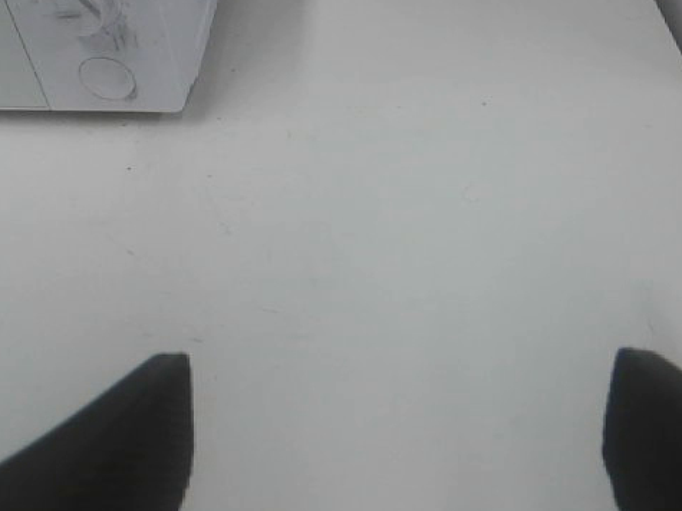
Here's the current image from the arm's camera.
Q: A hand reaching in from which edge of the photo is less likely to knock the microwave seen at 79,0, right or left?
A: right
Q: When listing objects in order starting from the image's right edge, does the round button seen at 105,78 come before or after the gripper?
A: after
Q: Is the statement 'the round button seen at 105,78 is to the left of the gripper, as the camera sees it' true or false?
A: true
